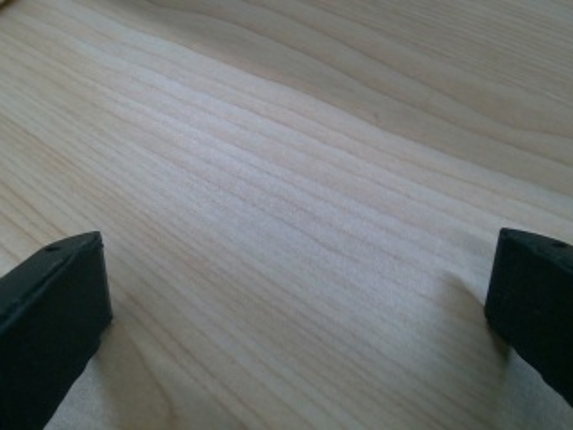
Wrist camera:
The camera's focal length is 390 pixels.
Point 101,400 is how far from the camera (cm)? Answer in a sentence.

Looking through the camera, point 101,400 is about 8.6 cm away.

Report the depth value at point 548,106. Answer in cm. Answer in a sentence.

In this image, the depth of point 548,106 is roughly 13.3 cm.

I want to know how far point 516,343 is from the camera. Answer in cm. Answer in a sentence.

Measured from the camera, point 516,343 is 8.2 cm away.

How far does point 529,226 lie from the point of view of this shot (cm)? Answer in a sentence.

Point 529,226 sits 11.2 cm from the camera.

Estimate the distance between the camera and point 239,108. Answer in cm. Answer in a sentence.

The estimated depth of point 239,108 from the camera is 12.6 cm.

Not the pixel distance, the real one: how far is point 548,106 from point 529,226 (cm)? Answer in a sentence.

As the crow flies, point 548,106 to point 529,226 is 4.8 cm.

distance camera point 504,174
Answer in cm. Answer in a sentence.

In camera coordinates, point 504,174 has a depth of 11.9 cm.

